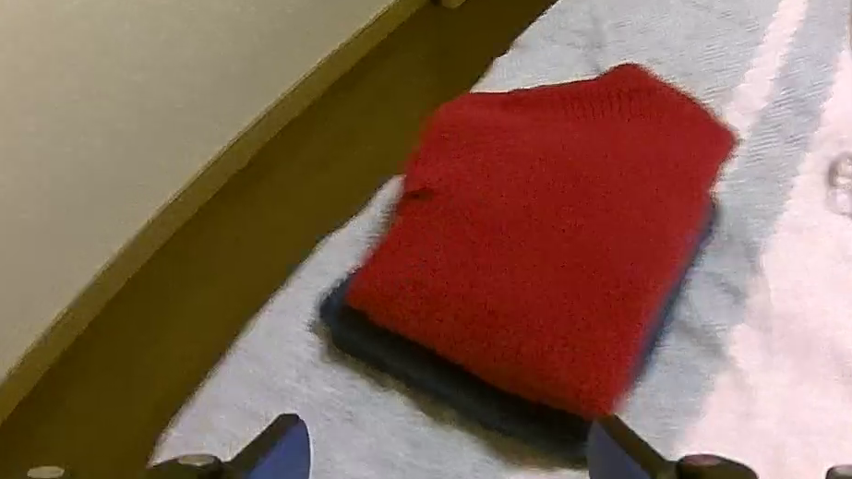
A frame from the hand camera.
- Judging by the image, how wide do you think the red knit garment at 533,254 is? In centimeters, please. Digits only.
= 22.0
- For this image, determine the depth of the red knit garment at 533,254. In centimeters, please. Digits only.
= 46.7
